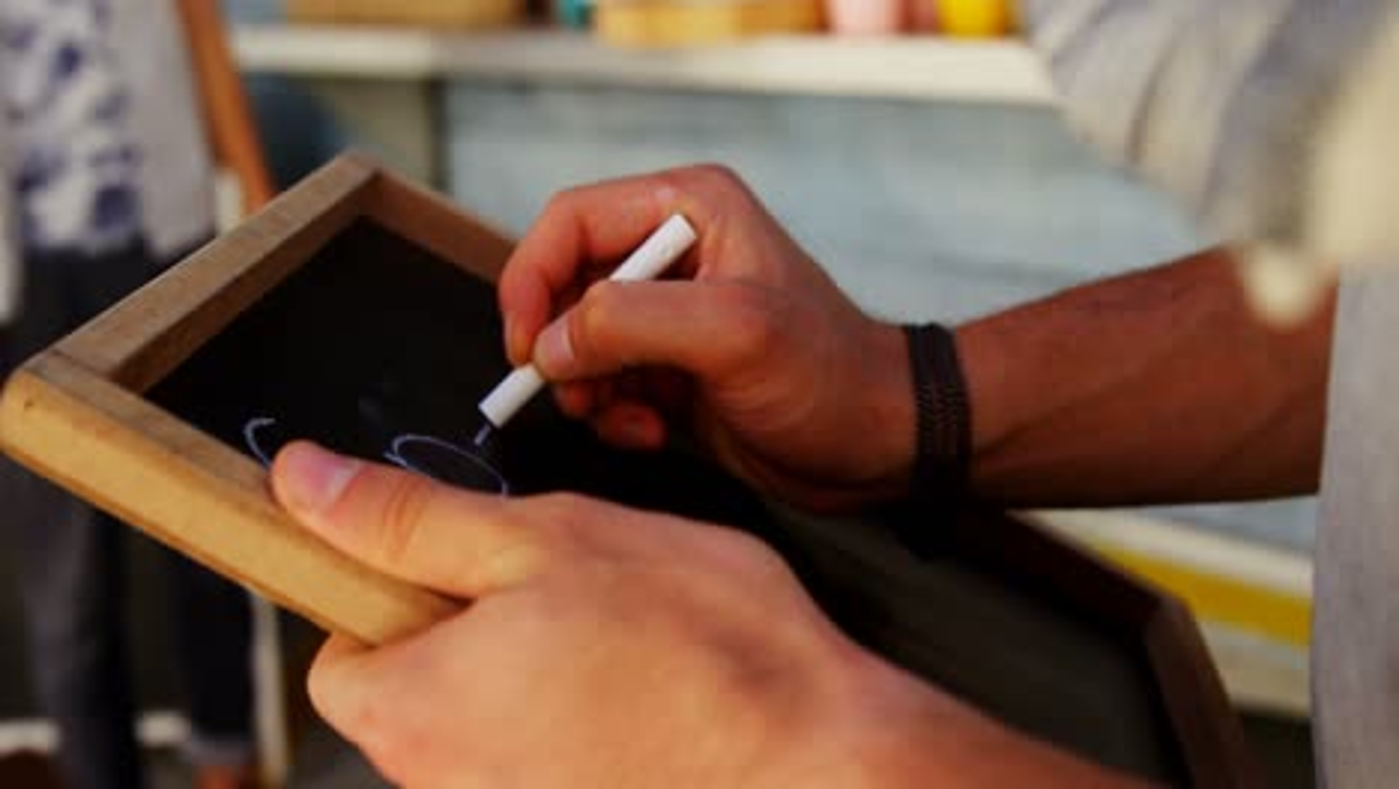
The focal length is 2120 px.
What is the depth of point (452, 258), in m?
0.66
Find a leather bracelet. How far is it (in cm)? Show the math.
Position in the image: (940, 416)
Endpoints: (934, 324), (946, 506)
Span in the image = √((946 − 934)² + (506 − 324)²) = 182 px
Physical span ≈ 5.8 cm
Distance from the camera = focal length × physical span / span in the image = 2120 × 5.8 / 182 = 67.6 cm
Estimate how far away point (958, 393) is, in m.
0.68
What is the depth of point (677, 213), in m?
0.65
